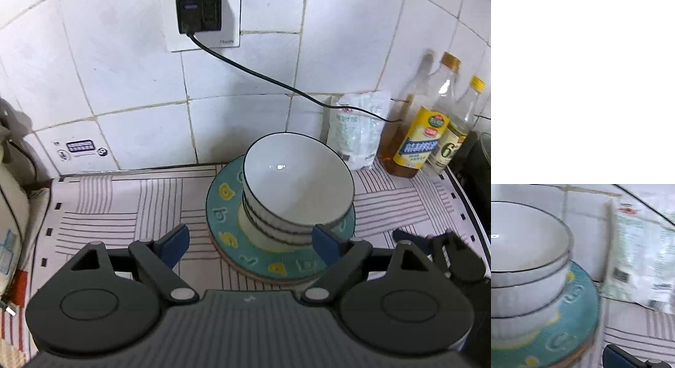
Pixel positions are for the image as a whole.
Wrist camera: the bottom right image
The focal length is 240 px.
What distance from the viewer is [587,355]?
0.836 feet

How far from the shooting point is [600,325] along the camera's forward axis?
0.291 metres

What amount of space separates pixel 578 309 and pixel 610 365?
14.4 centimetres

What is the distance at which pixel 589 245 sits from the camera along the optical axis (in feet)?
1.158

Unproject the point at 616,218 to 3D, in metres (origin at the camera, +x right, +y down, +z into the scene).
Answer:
(0.041, -0.068, 0.288)

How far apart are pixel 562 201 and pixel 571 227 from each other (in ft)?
0.131

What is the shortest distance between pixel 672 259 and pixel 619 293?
8.3cm

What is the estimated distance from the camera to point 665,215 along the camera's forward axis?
10.86 inches

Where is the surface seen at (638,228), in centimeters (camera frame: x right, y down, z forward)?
(6.7, -5.5, 28.2)

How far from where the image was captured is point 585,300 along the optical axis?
0.891 feet

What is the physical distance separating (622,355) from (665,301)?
0.714 ft

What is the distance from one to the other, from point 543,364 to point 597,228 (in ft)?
0.652

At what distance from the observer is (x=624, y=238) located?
0.950 ft

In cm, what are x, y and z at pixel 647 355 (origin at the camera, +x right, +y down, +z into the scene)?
(7.5, 8.6, 26.3)

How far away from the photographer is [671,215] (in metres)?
0.275

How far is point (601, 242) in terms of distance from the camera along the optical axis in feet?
1.135

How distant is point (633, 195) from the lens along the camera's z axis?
11.22 inches
